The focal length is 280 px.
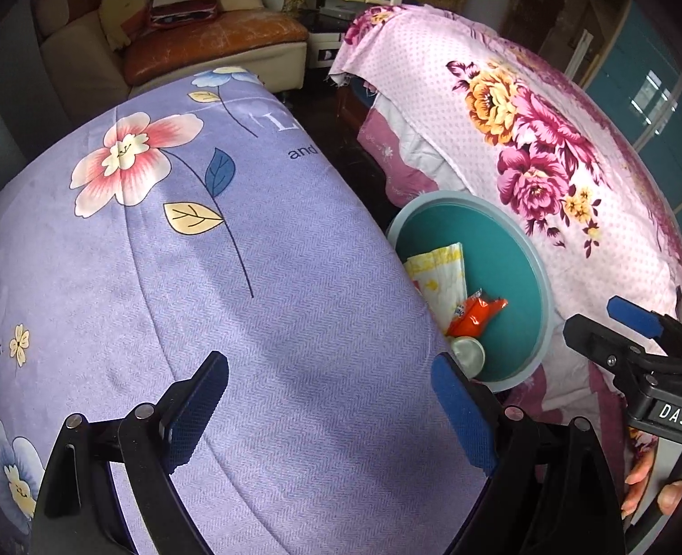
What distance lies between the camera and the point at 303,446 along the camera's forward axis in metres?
0.136

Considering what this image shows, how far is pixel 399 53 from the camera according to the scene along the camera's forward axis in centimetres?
39.7

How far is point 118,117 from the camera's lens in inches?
8.87

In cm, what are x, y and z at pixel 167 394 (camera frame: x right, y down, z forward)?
(-5.8, 3.9, 7.3)

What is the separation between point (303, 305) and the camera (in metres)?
0.171

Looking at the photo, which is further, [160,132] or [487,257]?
[487,257]

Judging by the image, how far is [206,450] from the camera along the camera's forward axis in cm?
12.4

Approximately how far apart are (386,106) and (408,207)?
384mm

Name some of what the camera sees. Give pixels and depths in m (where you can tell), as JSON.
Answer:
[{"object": "bottle", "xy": [468, 355], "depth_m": 0.301}, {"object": "large purple flowered cushion", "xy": [201, 282], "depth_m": 0.165}, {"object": "sofa", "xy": [210, 61], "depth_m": 0.592}, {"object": "bin", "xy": [545, 286], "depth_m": 0.284}, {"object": "pink flowered cover", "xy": [560, 169]}]

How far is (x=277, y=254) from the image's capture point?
183 mm

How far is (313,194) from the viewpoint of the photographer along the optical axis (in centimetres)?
20.7

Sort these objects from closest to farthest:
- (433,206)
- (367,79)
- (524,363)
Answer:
(524,363), (433,206), (367,79)

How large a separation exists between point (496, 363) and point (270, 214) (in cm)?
32.7

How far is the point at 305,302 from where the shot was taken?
0.172 m

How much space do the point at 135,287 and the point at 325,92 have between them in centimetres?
130.9

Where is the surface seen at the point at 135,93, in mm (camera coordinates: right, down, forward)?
(-627, -579, 531)

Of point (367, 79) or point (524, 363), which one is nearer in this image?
point (524, 363)

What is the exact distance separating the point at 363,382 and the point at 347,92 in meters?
0.770
